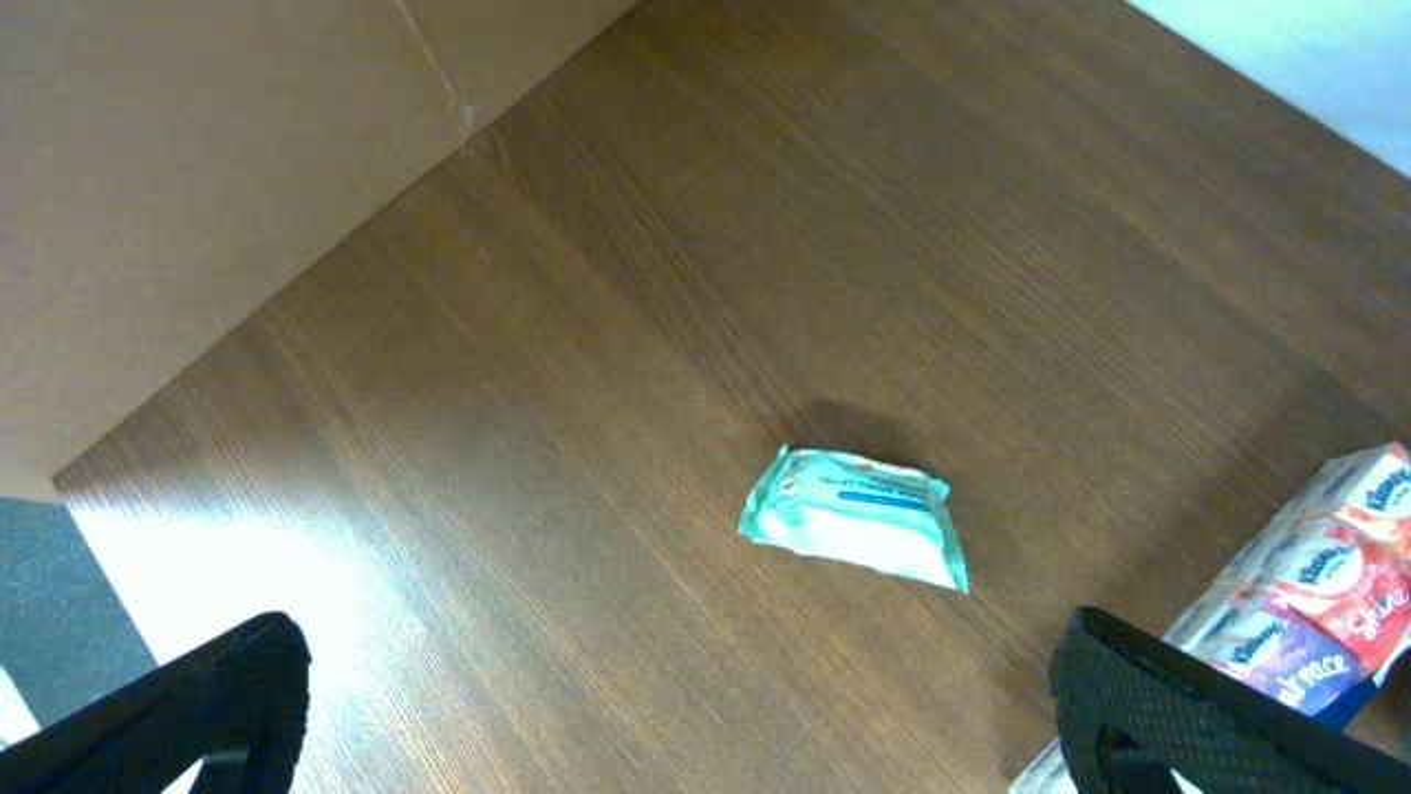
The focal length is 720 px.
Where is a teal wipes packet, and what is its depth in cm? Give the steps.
Position in the image: (849, 508)
Edges: (755, 488), (955, 533)
Apparent size = √((955 - 755)² + (533 - 488)²) = 205 px
Physical size ≈ 11.2 cm
Depth = focal length × physical size / apparent size = 720 × 11.2 / 205 = 39.3 cm
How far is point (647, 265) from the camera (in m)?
0.500
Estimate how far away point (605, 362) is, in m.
0.482
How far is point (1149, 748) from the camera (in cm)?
7.3
